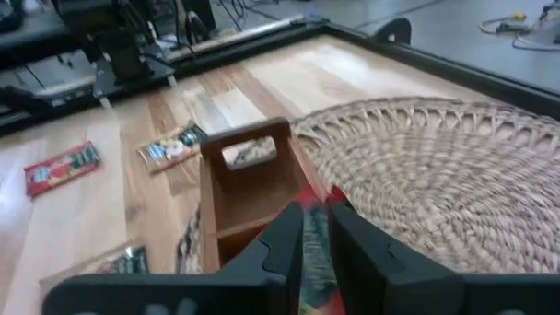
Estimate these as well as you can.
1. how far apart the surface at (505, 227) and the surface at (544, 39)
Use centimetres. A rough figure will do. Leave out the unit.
305
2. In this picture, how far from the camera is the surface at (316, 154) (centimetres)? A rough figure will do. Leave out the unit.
29
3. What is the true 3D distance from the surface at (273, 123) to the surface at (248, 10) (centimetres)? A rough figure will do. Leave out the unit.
454
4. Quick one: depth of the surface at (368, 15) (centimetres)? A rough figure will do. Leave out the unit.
341
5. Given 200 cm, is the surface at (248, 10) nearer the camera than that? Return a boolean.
false
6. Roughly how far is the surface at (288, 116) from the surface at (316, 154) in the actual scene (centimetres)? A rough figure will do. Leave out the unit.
9
